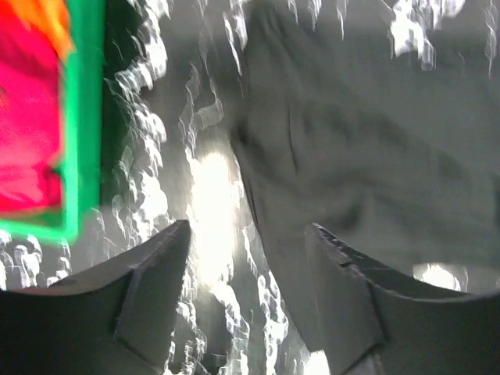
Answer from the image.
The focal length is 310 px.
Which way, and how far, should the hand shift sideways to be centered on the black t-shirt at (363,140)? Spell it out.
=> Five inches right.
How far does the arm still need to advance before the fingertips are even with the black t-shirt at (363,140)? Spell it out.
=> Six inches.
